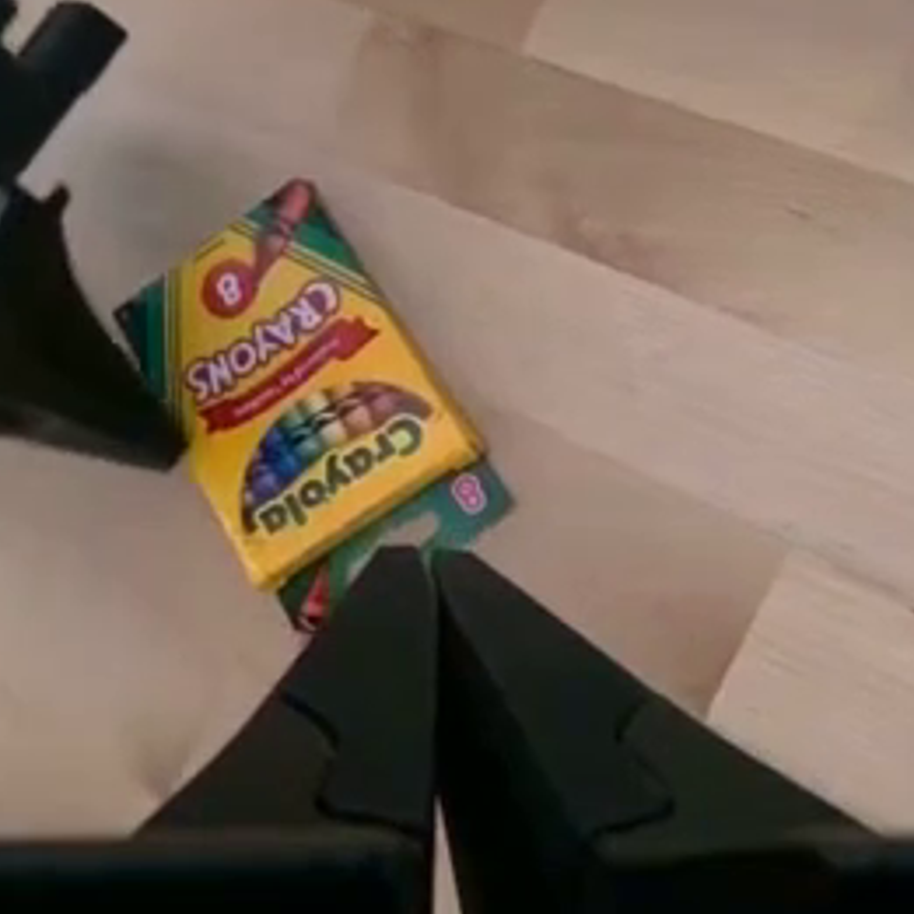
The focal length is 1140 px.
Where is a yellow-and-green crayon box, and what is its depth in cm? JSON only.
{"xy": [285, 372], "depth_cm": 31.1}
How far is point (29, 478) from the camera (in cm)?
35.8
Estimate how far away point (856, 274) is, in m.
0.281
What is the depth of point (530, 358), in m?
0.306
